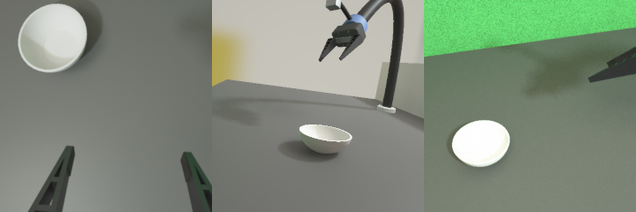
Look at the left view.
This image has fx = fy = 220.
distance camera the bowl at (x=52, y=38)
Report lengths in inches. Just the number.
14.5

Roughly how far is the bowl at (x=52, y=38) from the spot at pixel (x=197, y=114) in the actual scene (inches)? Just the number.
10.3

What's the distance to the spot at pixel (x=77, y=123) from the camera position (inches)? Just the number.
13.4

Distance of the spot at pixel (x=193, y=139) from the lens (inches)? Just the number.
11.9

